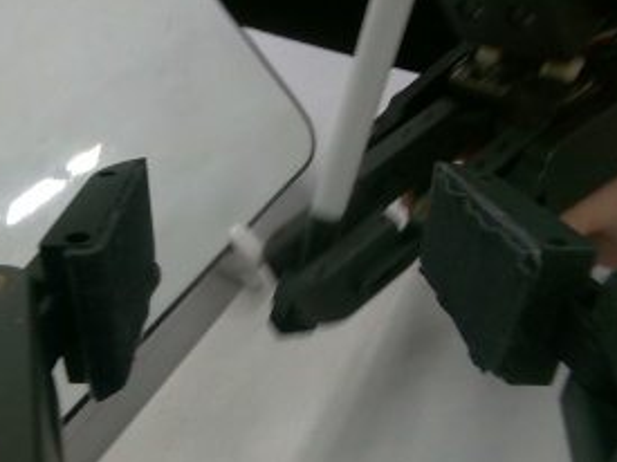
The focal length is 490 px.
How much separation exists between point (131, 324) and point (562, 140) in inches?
5.09

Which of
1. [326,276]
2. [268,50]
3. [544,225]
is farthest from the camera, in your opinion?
[268,50]

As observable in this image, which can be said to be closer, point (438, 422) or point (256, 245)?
point (438, 422)

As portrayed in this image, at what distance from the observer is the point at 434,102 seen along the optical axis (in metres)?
0.189

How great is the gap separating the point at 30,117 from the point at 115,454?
0.500ft

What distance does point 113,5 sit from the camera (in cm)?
25.1

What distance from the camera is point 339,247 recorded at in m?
0.150

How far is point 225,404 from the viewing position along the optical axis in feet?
0.734

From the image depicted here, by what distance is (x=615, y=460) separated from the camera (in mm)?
64

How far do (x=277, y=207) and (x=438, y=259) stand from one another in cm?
22.6

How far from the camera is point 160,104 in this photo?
25.3 cm

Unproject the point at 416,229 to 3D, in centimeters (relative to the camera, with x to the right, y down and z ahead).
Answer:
(3.4, 0.0, 16.1)

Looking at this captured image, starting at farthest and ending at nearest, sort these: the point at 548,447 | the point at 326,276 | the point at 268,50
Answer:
the point at 268,50 → the point at 548,447 → the point at 326,276

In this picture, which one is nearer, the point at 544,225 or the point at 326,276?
the point at 544,225

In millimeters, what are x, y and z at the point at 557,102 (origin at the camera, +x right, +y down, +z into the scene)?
(74, -38, 153)

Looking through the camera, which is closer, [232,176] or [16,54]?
[16,54]

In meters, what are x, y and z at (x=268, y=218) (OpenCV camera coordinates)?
(-0.027, -0.008, 0.319)

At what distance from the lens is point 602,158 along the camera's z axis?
159 millimetres

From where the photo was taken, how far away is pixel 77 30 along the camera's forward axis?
0.233m

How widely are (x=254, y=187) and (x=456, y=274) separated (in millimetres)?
192

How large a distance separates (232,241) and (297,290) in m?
0.116

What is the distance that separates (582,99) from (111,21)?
21.8 cm

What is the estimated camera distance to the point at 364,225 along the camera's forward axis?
153 millimetres
